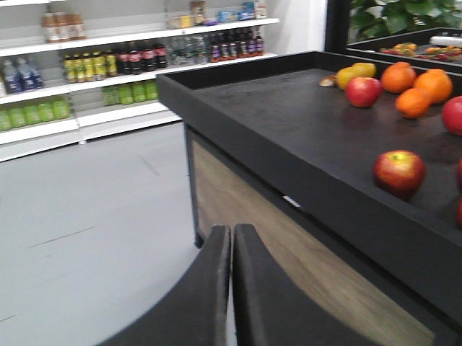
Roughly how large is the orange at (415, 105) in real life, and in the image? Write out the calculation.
True size ≈ 7.4 cm
Opposite edges: (403, 92), (423, 114)
Size in the image = √((423 - 403)² + (114 - 92)²) = 30 px
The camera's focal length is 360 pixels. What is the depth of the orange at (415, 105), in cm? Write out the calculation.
Distance = focal length · true size / size in the image = 360 · 7.4 / 30 = 88.8 cm
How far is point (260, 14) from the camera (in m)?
3.271
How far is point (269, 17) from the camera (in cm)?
341.7
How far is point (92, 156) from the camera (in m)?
2.559
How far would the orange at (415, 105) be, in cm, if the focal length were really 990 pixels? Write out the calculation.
Distance = focal length · true size / size in the image = 990 · 7.4 / 30 = 244.2 cm
